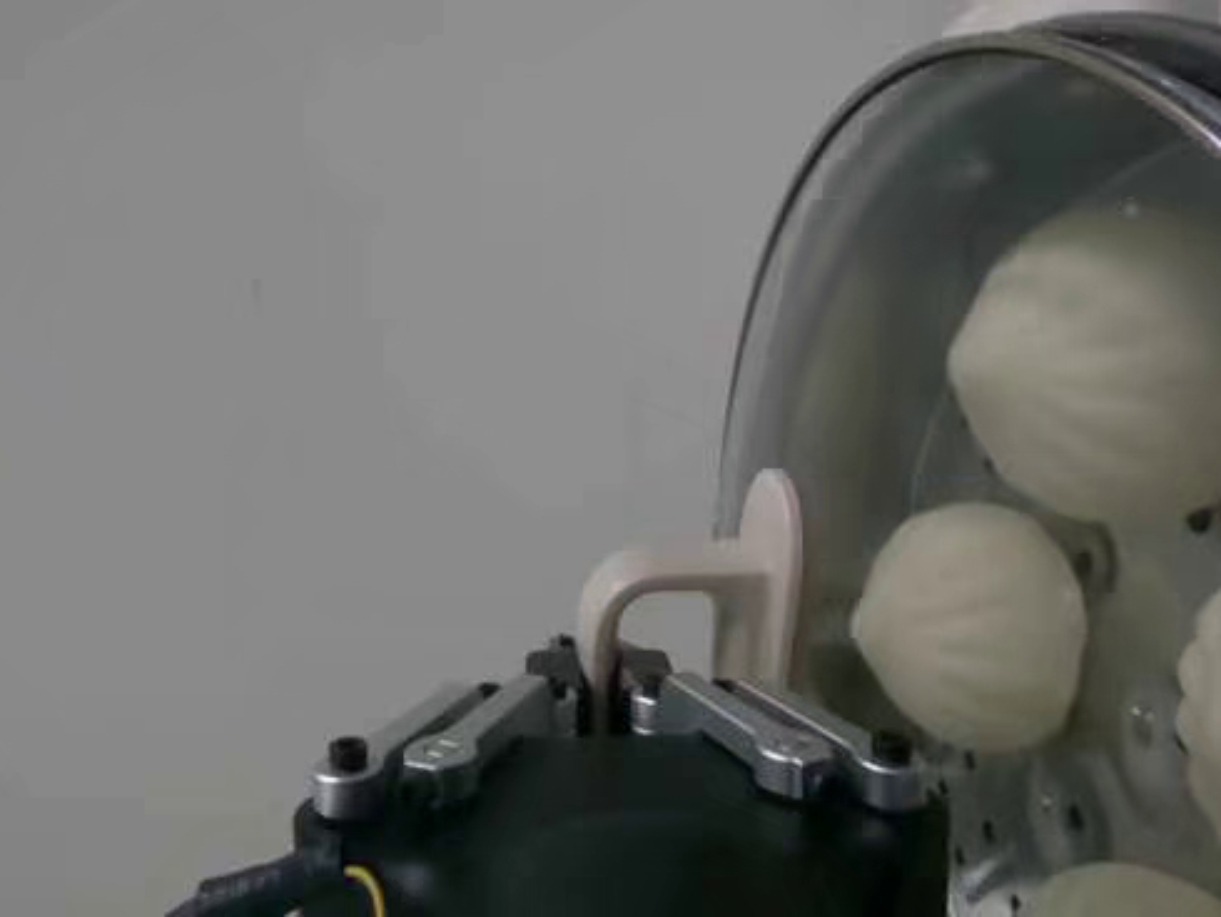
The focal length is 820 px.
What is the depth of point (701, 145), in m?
0.459
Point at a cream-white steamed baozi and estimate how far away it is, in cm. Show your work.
Position in the image: (973, 606)
Endpoints: (933, 733), (1018, 515)
Apparent size = sqrt((1018 - 933)^2 + (733 - 515)^2) = 234 px
Physical size ≈ 7.1 cm
Distance = focal length * physical size / apparent size = 820 * 7.1 / 234 = 24.9 cm
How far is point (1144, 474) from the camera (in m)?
0.186
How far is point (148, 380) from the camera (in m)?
0.460
